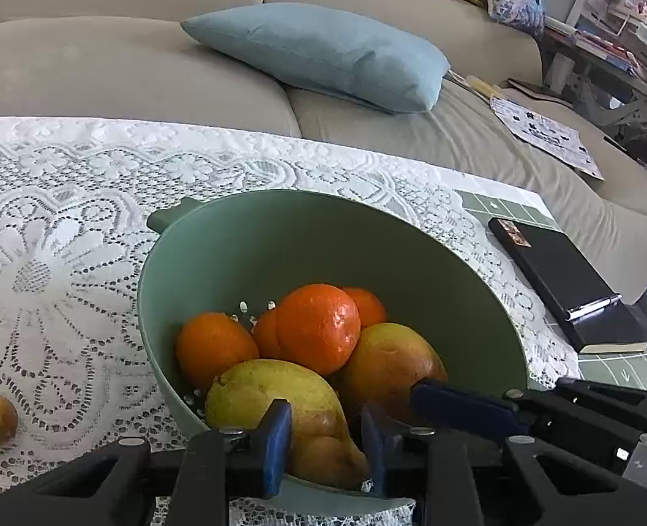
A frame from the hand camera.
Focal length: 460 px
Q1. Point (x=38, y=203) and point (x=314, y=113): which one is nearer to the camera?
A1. point (x=38, y=203)

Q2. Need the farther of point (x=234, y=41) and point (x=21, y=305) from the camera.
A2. point (x=234, y=41)

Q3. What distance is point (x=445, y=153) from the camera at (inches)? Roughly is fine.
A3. 28

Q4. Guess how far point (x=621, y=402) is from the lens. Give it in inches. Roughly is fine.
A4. 6

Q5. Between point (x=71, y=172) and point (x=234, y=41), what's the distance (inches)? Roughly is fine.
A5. 17

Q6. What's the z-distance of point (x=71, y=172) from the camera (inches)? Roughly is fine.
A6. 15

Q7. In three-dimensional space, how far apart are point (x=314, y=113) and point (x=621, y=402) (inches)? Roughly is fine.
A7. 25

